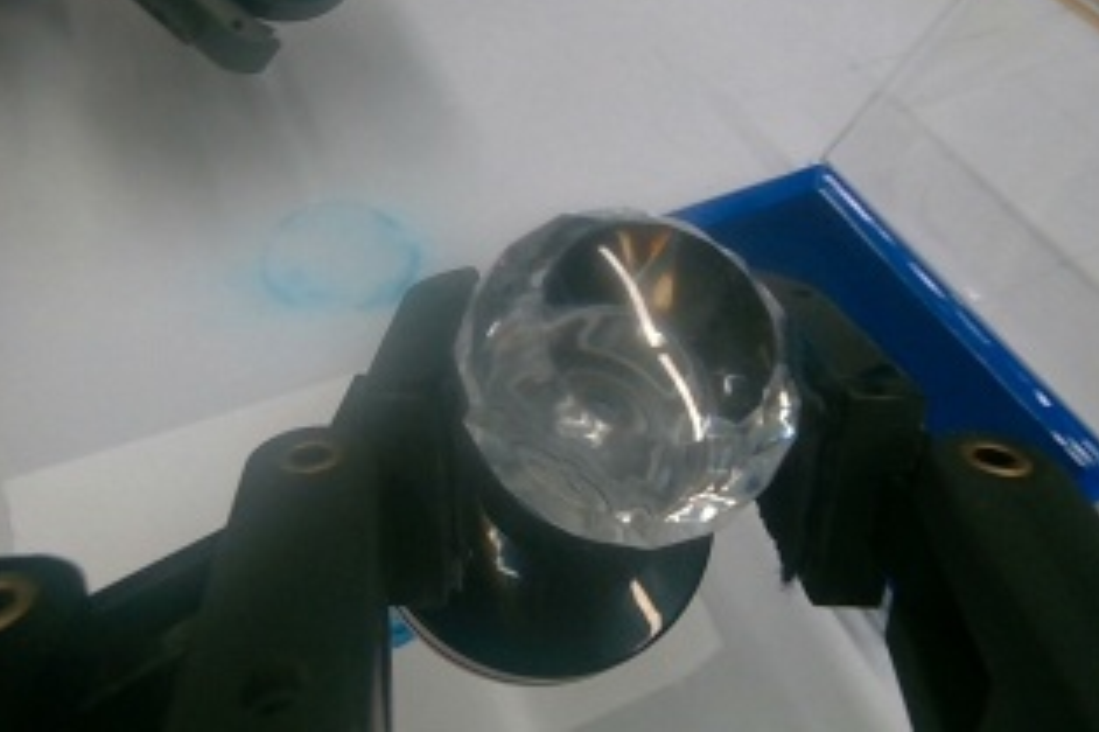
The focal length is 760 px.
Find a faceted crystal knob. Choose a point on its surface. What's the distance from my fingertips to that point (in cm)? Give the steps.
Where the fingertips would meet: pixel (604, 356), depth ≈ 11.2 cm
Faceted crystal knob: pixel (631, 390), depth ≈ 8.2 cm
Ahead = object depth - fingertip depth = 8.2 - 11.2 = -3.0 cm
Right of the fingertips ≈ 0.1 cm
Down from the fingertips ≈ 0.2 cm
Total distance = √(ahead² + right² + down²) = √((-3.0)² + 0.1² + 0.2²) = 3.0 cm
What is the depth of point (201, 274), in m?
0.228
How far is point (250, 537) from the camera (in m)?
0.061
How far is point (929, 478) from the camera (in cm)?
7.0
